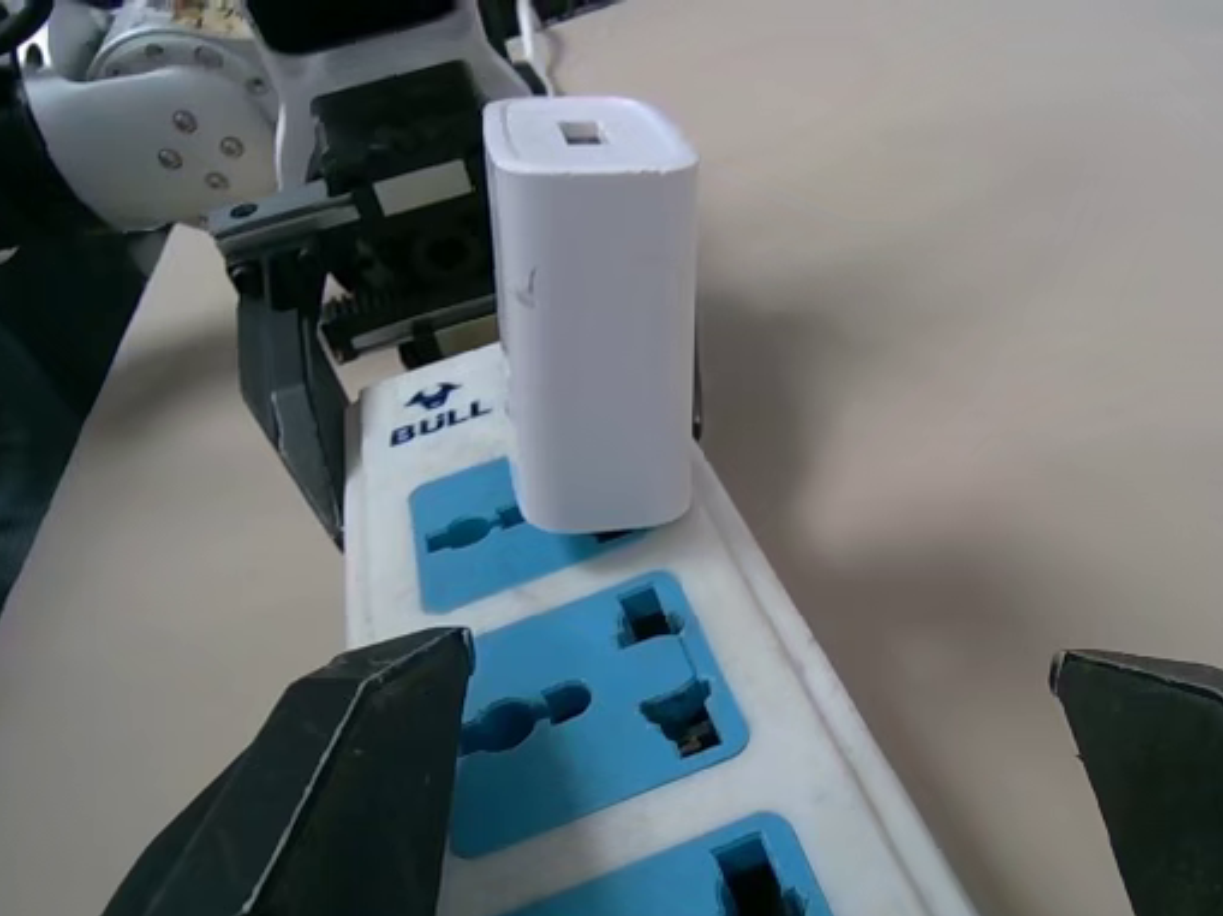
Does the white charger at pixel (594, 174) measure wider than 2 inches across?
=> No.
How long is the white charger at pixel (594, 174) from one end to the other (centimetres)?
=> 5.7
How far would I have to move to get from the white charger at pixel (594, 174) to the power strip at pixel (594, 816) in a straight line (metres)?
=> 0.070
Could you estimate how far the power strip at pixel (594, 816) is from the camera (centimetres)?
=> 10.3
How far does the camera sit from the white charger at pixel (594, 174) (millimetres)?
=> 103
